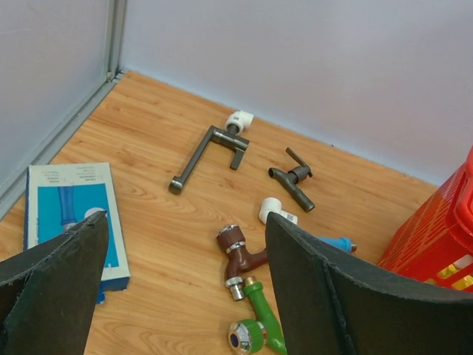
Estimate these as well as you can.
With scissors working down from the picture's top, which of the green faucet @ <252, 333> or the white elbow fitting @ <270, 201> do they reach first?
=> The white elbow fitting
Would a small leftward shift of the gripper, as seen by the wrist camera, take it toward or away from the brown faucet @ <243, 262>?
=> Away from
